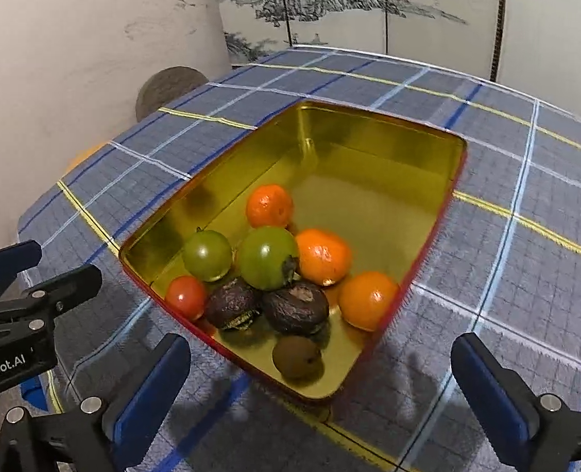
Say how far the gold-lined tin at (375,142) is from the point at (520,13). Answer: A straight line from the gold-lined tin at (375,142) to the point at (520,13) would be 68.7 centimeters long.
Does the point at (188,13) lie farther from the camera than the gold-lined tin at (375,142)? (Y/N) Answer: Y.
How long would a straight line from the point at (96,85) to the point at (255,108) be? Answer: Measured point to point, the point at (96,85) and the point at (255,108) are 134.3 centimeters apart.
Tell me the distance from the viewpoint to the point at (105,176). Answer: The distance between the lens and the point at (105,176) is 38.1 centimeters.
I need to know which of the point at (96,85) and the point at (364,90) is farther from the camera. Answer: Between the point at (96,85) and the point at (364,90), the more distant from the lens is the point at (96,85).
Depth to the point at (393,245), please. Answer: Looking through the camera, the point at (393,245) is about 22.7 centimeters away.
